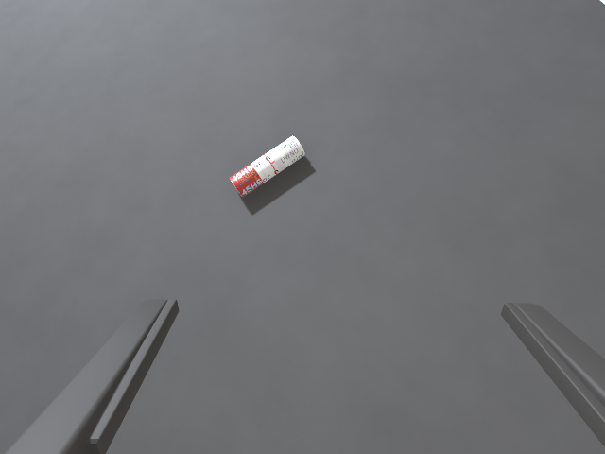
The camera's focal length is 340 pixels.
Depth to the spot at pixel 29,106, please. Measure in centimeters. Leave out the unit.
42.0
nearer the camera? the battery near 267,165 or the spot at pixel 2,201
battery near 267,165
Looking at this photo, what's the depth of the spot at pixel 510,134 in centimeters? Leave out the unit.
29.2
